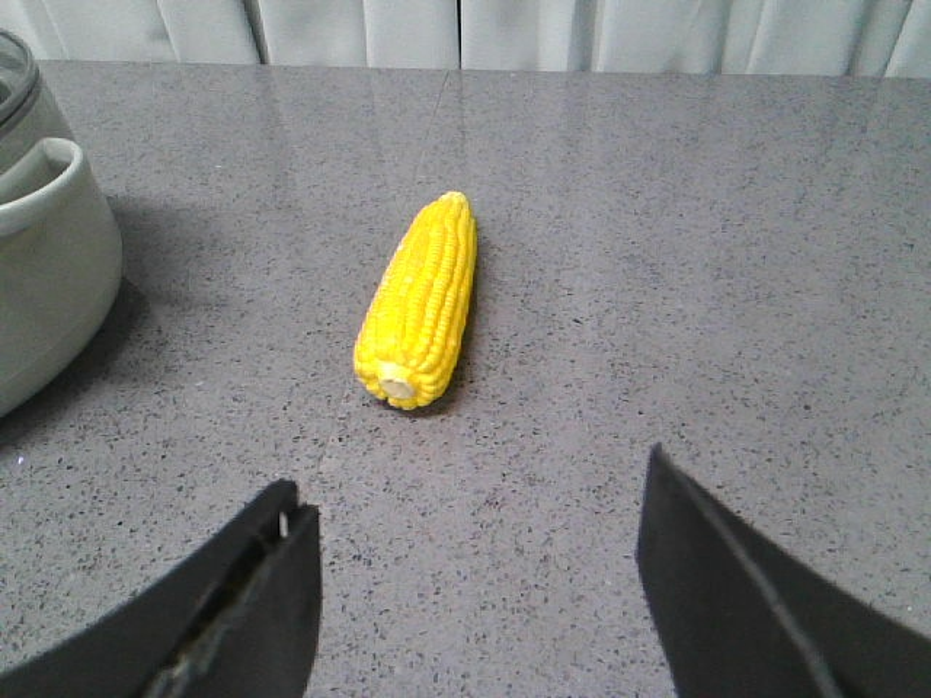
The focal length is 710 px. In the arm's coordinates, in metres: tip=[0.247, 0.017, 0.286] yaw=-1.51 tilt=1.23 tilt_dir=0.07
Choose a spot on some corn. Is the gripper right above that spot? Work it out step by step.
Corn: pixel (409, 341)
Spot straight below the gripper: below the picture
Offset right in the picture: about -0.035 m
Offset up in the picture: about 0.194 m
Picture right, in the arm's axes = (cos(yaw), sin(yaw)) = (cos(-1.51), sin(-1.51)) = (0.061, -0.998)
Picture up, in the arm's axes = (-sin(yaw), cos(yaw)) = (0.998, 0.061)
Move = offset right * picture right + offset up * picture up = -0.035 * (0.061, -0.998) + 0.194 * (0.998, 0.061) = (0.191, 0.047) m
Goal = tip + move = (0.247, 0.017) + (0.191, 0.047) = (0.438, 0.064) m
Distance to move = sqrt(0.191^2 + 0.047^2) = 0.197 m
Lined up (within 0.02 m)? 0.197 >= 0.02, so no
